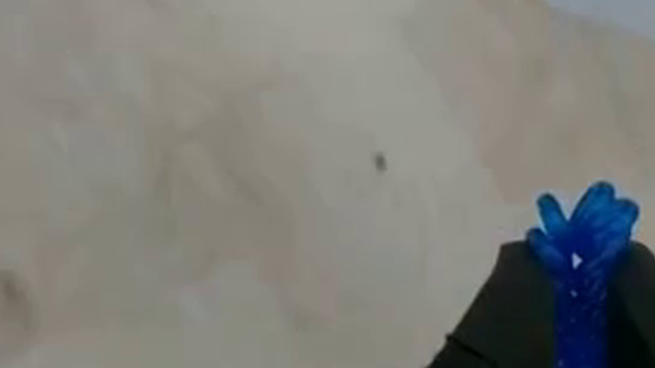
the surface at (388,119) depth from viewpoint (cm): 30.3
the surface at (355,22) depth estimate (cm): 29.7
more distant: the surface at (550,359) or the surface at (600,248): surface at (600,248)
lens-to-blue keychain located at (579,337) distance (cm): 8.9
